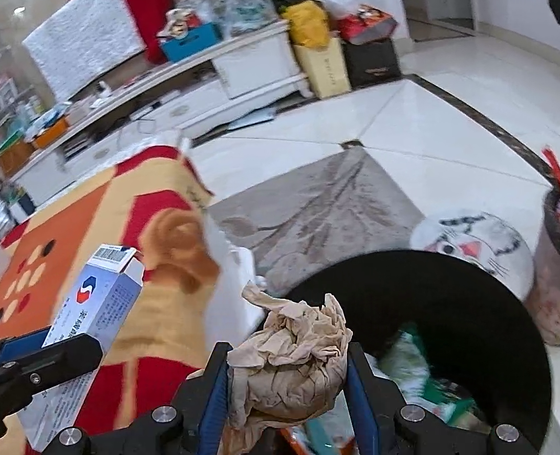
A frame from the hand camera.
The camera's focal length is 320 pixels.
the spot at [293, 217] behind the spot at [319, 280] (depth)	79.6cm
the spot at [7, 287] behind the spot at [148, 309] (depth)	13.6cm
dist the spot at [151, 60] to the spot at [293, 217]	146.8cm
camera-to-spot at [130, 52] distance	164.7cm
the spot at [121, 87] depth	165.8cm
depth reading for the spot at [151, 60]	169.5cm
